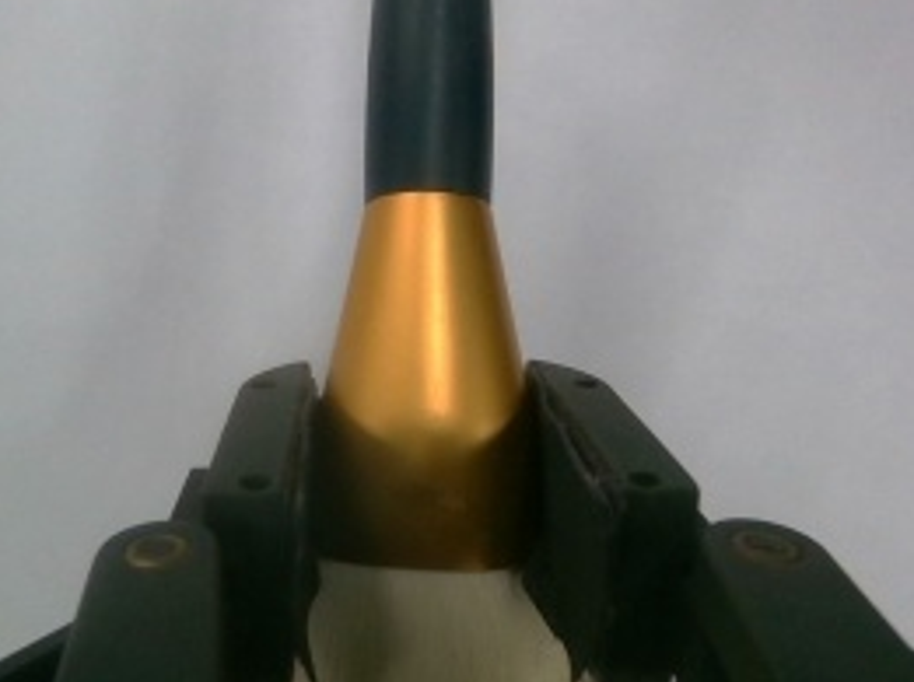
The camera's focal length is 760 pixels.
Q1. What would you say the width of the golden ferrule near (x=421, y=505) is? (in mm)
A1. roughly 22 millimetres

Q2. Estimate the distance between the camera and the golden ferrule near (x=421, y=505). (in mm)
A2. roughly 79 millimetres

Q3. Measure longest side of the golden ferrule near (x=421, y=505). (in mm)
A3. roughly 41 millimetres

